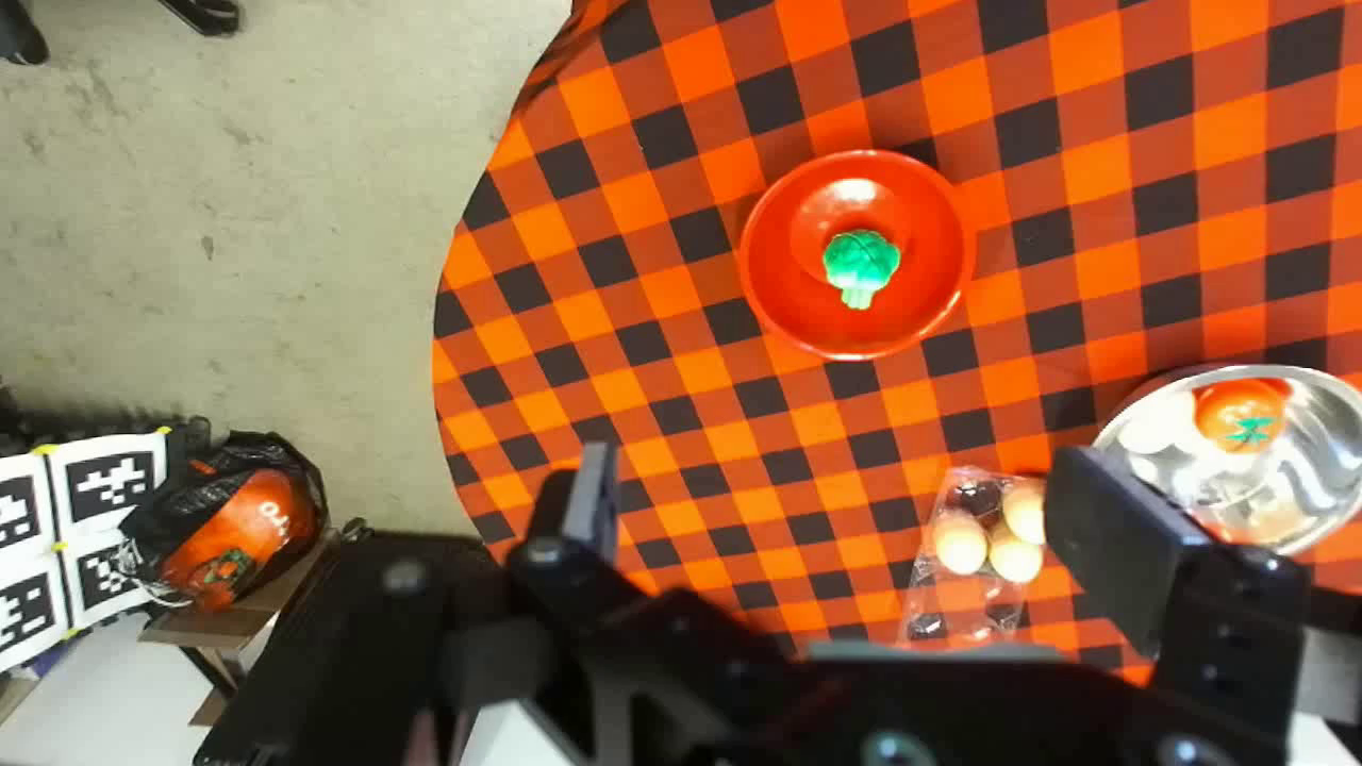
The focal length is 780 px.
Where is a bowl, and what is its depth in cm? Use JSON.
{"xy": [932, 271], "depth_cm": 58.0}
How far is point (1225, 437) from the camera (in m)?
0.608
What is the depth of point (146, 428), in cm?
188.0
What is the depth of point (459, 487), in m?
0.837
